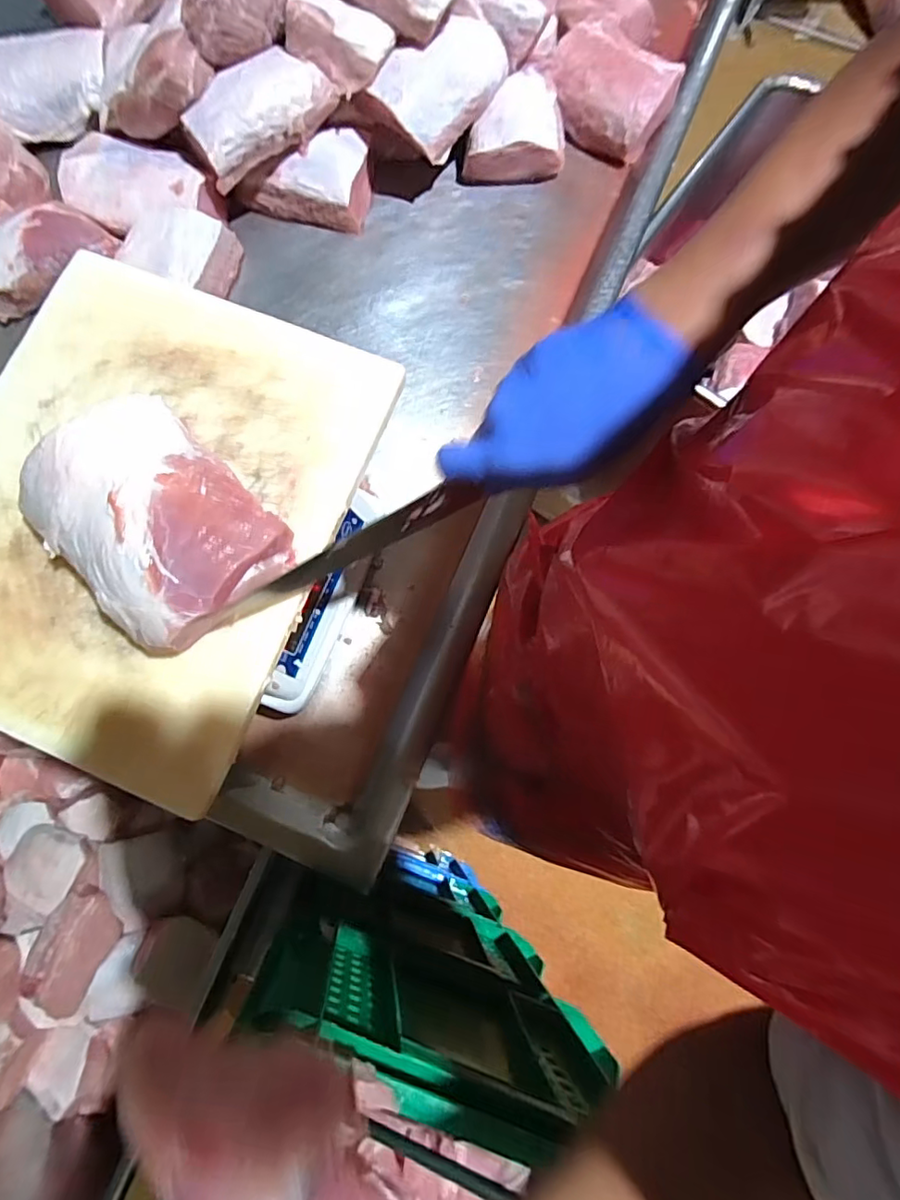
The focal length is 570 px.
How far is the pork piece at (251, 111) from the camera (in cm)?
63.4
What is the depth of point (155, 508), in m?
0.37
